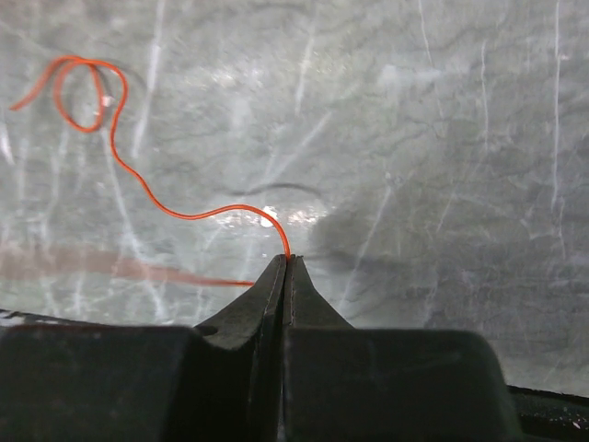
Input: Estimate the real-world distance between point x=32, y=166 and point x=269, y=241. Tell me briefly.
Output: The direct distance between point x=32, y=166 and point x=269, y=241 works out to 0.159 metres.
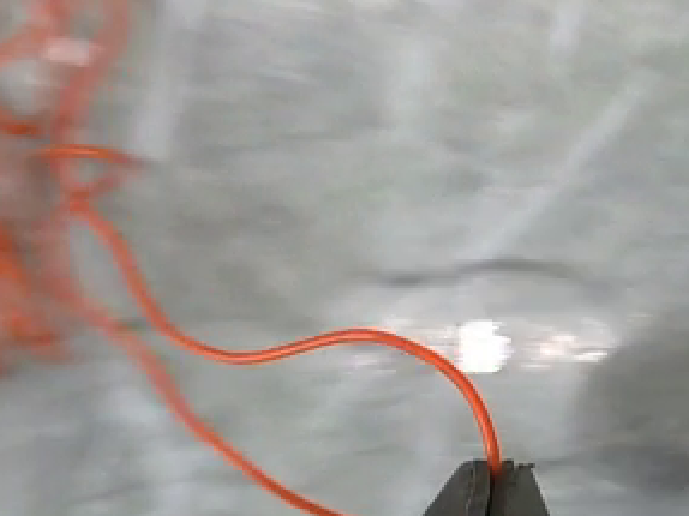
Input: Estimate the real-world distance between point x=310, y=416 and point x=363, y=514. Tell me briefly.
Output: The direct distance between point x=310, y=416 and point x=363, y=514 works out to 0.023 metres.
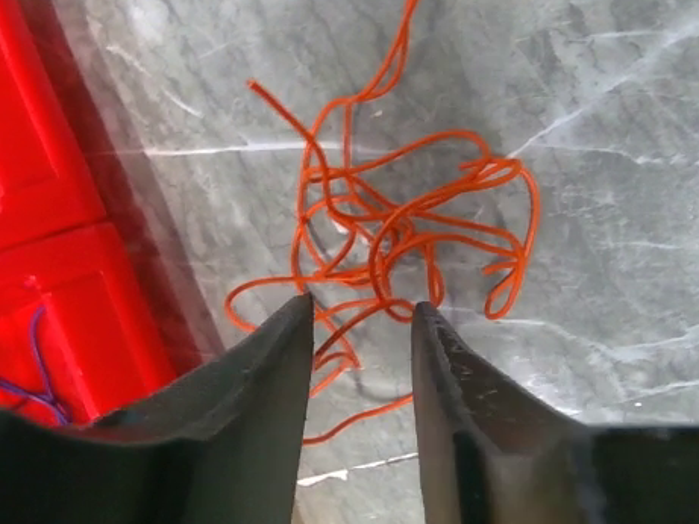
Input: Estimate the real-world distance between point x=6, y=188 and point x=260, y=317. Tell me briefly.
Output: The direct distance between point x=6, y=188 and point x=260, y=317 works out to 0.090 metres.
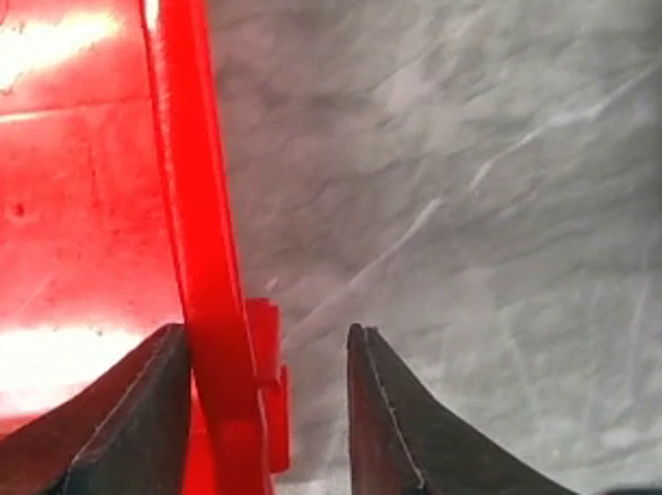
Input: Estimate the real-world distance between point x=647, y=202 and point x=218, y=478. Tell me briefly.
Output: The direct distance between point x=647, y=202 and point x=218, y=478 works out to 0.132 metres.
